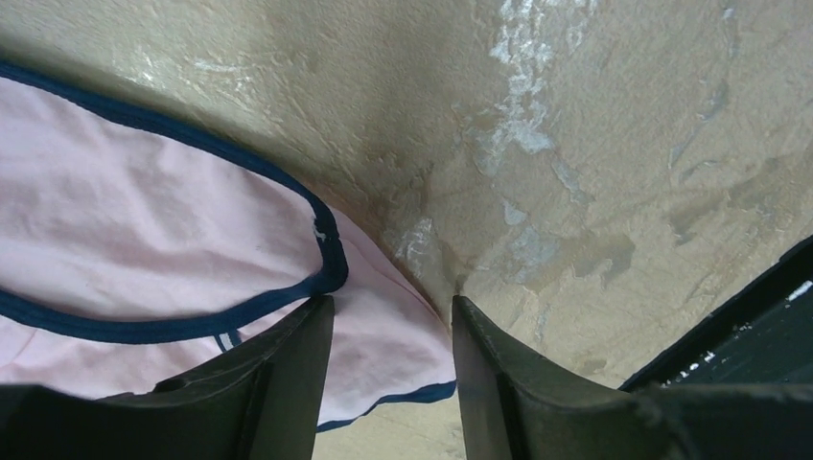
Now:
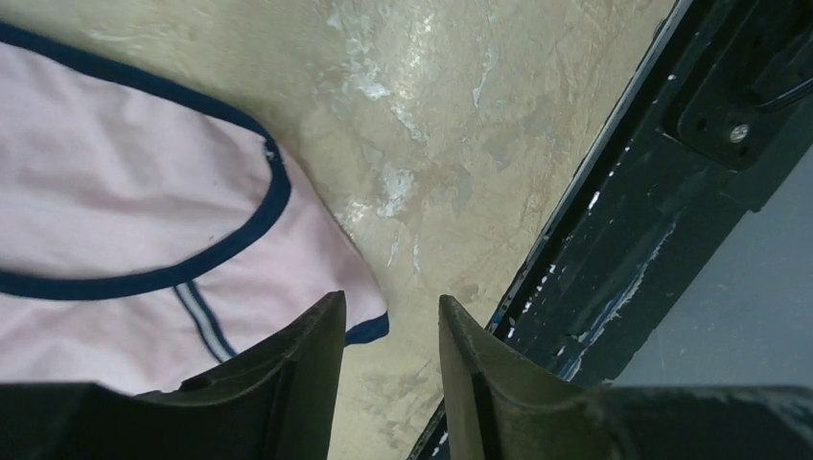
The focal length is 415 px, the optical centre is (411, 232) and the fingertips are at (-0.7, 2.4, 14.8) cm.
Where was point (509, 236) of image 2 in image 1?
[663, 316]
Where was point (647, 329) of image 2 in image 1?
out of view
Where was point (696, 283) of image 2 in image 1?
out of view
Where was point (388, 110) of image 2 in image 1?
[548, 166]
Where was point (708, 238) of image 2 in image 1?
out of view
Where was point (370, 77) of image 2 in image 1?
[533, 124]
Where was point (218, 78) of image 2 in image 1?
[338, 117]
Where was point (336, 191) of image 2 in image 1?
[461, 252]
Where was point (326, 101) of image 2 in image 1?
[468, 151]
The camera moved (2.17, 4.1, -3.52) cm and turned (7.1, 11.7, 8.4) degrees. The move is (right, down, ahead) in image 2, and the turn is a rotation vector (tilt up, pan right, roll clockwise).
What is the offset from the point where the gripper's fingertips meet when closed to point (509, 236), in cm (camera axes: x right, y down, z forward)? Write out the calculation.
Same point in image 1: (663, 316)
Lens distortion: small
Without the rotation = (663, 316) rotated by (-7.1, -11.7, -8.4) degrees = (576, 330)
Shift in y = 330 − 236 = 94 px
Pixels from centre = 330 − 232 = 98 px
Depth = (focal length × move down − pixels from centre × move ahead) ÷ shift = (415 × 4.1 − 98 × (-3.52)) ÷ 94 = (1701.5 − (-344.96)) ÷ 94 = 2046.46 ÷ 94 = 21.8 cm
Right of the camera = (x − centre x) × depth ÷ focal length = (509 − 411) × 21.8 ÷ 415 = 5.1 cm
Down from the camera = (y − centre y) × depth ÷ focal length = (236 − 232) × 21.8 ÷ 415 = 0.2 cm
Offset = (right, down, depth) − fingertips = (5.1, 0.2, 21.8) − (-0.7, 2.4, 14.8) = (5.8, -2.2, 7.0) cm
Between the fingers? no
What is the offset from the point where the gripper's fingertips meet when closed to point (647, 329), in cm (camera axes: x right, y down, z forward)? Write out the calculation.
Same point in image 1: out of view, so can't triangulate
Depth ≈ 28.0 cm
Right of the camera ≈ 16.1 cm
Down from the camera ≈ 6.6 cm
Offset = (right, down, depth) − fingertips = (16.1, 6.6, 28.0) − (-0.7, 2.4, 14.8) = (16.8, 4.2, 13.2) cm
Between the fingers? no
